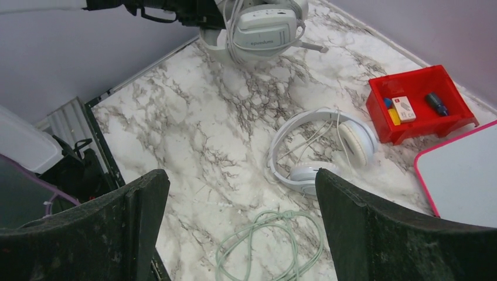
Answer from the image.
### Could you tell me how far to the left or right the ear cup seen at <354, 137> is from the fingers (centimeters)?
right by 19.4 cm

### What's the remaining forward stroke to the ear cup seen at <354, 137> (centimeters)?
~21.7 cm

